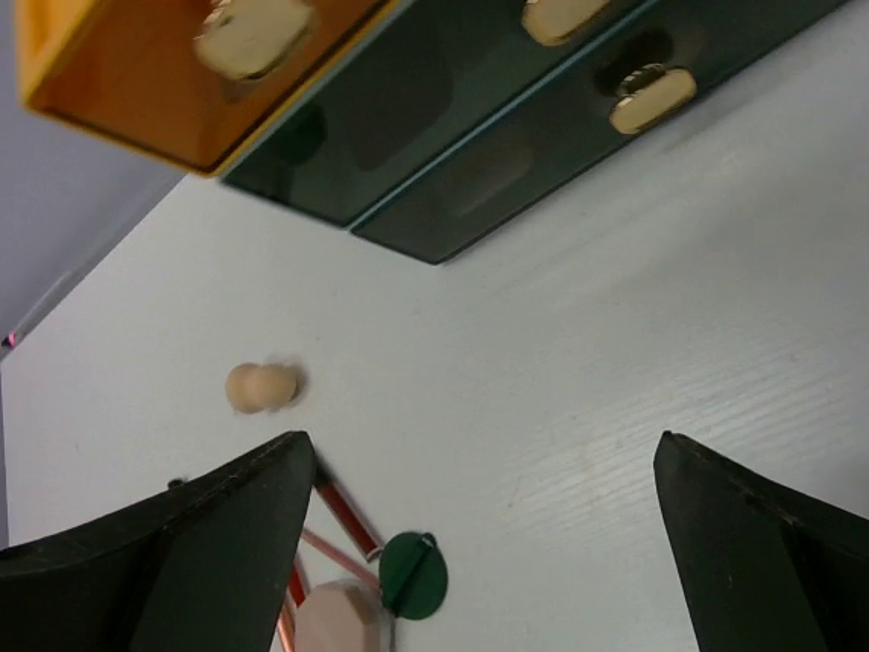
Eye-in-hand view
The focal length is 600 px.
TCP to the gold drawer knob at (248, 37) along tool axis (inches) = 4.6
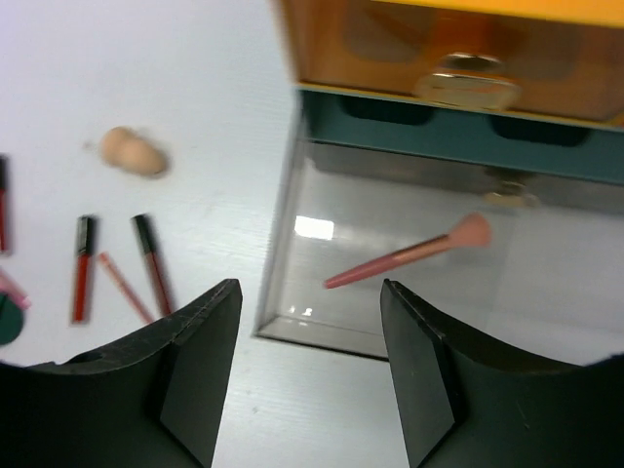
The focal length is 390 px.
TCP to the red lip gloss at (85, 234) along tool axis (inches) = 6.0
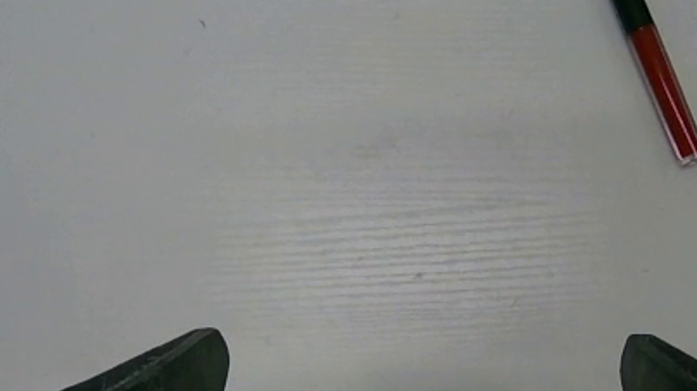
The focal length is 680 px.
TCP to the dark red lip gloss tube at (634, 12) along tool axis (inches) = 7.9
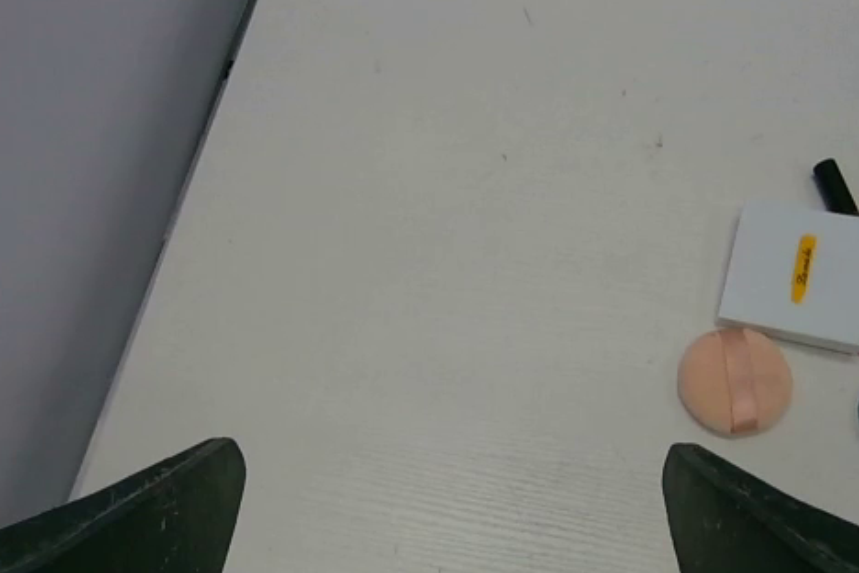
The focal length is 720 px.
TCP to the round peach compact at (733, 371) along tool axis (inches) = 6.1
